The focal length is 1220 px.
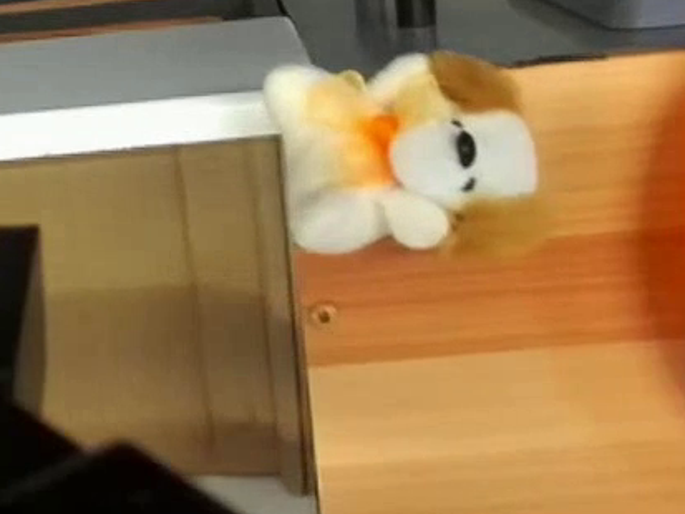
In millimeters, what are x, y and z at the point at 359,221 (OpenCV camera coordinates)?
(3, -9, 289)

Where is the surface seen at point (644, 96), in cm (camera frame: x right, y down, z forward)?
(7.6, -4.2, 32.2)

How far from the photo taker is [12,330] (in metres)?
0.125

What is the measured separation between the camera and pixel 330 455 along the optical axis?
1.177 ft

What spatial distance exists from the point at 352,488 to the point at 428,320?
0.187ft

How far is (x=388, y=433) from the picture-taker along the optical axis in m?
0.356

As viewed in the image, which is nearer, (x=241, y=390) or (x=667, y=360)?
(x=667, y=360)

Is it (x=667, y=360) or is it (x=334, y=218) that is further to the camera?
(x=667, y=360)

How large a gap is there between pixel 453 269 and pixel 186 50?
0.454 ft

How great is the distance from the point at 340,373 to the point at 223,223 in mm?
106

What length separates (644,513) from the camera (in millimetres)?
367

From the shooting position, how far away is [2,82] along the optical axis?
38.7 centimetres

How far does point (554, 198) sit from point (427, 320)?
0.048 metres

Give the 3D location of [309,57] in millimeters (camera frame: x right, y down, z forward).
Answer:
(-11, -63, 382)

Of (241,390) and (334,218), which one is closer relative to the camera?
(334,218)

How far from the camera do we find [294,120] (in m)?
0.291

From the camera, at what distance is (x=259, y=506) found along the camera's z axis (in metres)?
0.454

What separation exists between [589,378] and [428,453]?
0.049 metres

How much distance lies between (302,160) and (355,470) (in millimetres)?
110

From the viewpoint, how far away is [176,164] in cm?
42.5

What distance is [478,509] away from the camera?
0.366 m

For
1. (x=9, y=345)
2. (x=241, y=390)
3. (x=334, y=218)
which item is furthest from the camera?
(x=241, y=390)

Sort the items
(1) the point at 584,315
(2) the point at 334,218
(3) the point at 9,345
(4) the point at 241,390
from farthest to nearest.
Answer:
(4) the point at 241,390
(1) the point at 584,315
(2) the point at 334,218
(3) the point at 9,345
